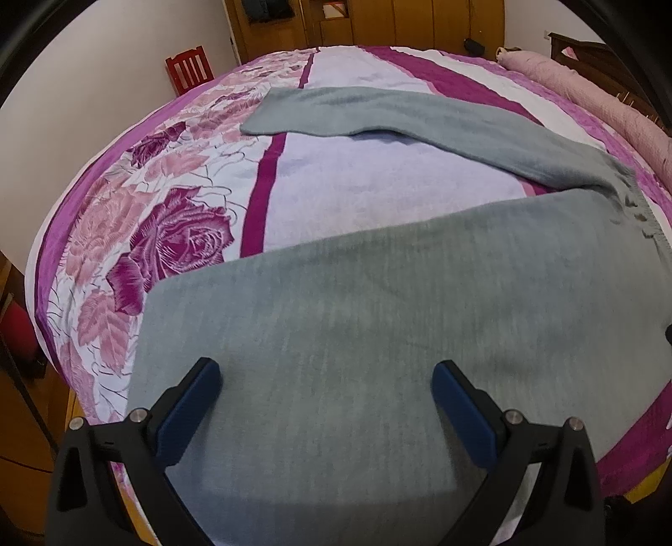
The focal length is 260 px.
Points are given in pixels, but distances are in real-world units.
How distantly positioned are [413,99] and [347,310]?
0.274 m

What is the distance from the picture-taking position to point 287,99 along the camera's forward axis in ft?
0.907

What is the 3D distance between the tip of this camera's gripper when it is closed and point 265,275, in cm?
5.2

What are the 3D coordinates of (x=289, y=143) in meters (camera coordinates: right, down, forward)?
(-0.032, -0.130, 0.206)

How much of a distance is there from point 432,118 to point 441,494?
29.5 centimetres

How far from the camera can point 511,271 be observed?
0.373 feet

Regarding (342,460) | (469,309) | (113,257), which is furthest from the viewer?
(113,257)

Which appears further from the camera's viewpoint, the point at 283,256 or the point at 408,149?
the point at 408,149

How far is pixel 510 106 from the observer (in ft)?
0.873

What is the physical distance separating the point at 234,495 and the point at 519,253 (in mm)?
192

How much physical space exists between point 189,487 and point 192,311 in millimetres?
97

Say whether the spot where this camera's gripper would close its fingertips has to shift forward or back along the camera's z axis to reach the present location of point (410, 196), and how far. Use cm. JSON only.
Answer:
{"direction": "forward", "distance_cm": 2.3}

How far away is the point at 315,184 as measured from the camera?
0.169 metres

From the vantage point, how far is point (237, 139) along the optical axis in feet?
0.736

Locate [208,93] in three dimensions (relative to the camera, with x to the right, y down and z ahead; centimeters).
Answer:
(-26.3, -44.1, 42.2)

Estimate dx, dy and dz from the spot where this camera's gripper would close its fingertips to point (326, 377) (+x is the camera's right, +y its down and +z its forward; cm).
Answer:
(0.1, 0.4, -2.5)

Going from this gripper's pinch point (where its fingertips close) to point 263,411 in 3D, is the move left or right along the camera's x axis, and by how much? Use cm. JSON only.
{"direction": "left", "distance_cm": 2.6}

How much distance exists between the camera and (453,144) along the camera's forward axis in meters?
0.181

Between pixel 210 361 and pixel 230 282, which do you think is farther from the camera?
pixel 230 282

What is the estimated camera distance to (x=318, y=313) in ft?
0.402

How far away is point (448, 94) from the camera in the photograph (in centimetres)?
27.5

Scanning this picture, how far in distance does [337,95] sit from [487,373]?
0.330 metres

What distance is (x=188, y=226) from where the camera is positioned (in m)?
0.165

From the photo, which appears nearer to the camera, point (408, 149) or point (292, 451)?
point (292, 451)

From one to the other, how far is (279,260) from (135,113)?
2.049m

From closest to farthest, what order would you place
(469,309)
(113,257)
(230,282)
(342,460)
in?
(342,460)
(469,309)
(230,282)
(113,257)

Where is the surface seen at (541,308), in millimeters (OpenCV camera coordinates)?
(115, 11, 100)
